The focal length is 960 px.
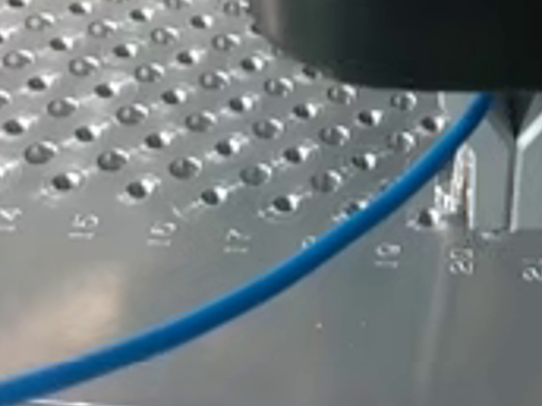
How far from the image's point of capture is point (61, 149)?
286mm

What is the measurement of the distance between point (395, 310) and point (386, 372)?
0.02 metres

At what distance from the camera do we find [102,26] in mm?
329

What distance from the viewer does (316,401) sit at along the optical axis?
0.23 metres

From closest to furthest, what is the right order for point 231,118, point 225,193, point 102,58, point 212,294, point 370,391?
point 370,391 < point 212,294 < point 225,193 < point 231,118 < point 102,58

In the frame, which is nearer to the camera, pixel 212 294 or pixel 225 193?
pixel 212 294

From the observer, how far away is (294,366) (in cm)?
23.2

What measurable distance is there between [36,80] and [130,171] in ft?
0.17

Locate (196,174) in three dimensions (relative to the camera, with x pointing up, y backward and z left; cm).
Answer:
(0.8, -28.0, 2.1)

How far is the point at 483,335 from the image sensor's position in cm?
23.6

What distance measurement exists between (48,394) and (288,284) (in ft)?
0.20

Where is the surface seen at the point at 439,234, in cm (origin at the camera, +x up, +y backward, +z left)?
(-0.9, -26.0, -4.6)

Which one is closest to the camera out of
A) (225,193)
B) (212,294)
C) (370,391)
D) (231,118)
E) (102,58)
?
(370,391)

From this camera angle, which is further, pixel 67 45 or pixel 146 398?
pixel 67 45

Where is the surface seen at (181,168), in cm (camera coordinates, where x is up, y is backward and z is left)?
(1.0, -28.2, 2.5)

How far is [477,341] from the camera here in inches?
9.24

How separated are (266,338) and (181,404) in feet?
0.08

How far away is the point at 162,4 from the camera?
13.21 inches

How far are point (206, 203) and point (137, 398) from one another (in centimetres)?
6.3

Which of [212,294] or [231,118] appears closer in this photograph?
[212,294]

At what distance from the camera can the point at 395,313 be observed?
9.52 inches

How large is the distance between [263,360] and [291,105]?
0.09 m

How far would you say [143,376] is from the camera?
0.23 metres
